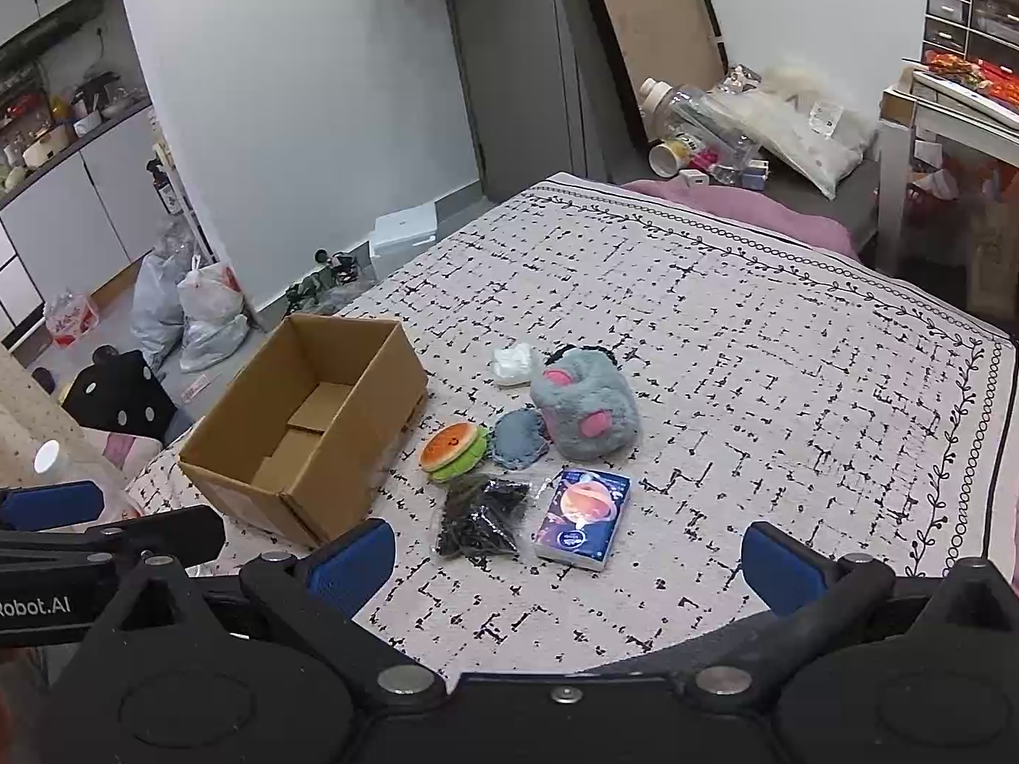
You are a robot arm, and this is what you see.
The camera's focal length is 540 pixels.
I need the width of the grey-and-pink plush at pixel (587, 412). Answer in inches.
Approximately 2.9 inches.
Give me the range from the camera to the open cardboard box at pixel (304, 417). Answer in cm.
Estimated at 51.9 centimeters.
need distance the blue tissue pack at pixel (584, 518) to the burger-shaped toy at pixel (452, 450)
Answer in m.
About 0.125 meters, straight-line.
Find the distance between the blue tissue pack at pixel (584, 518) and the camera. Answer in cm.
Depth: 37.5 centimeters.
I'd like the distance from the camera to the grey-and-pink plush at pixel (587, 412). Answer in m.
Its depth is about 0.398 meters.
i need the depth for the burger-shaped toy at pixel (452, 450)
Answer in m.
Around 0.430 meters.
